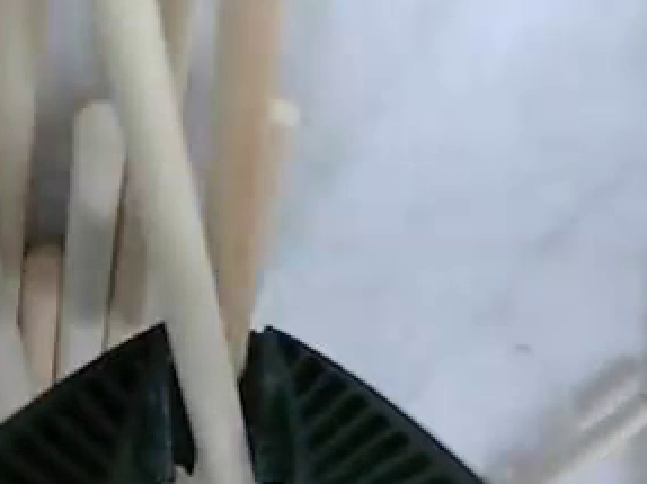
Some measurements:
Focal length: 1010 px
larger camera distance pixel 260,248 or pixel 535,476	Pixel 535,476
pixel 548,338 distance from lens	14cm
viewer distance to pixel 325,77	11cm
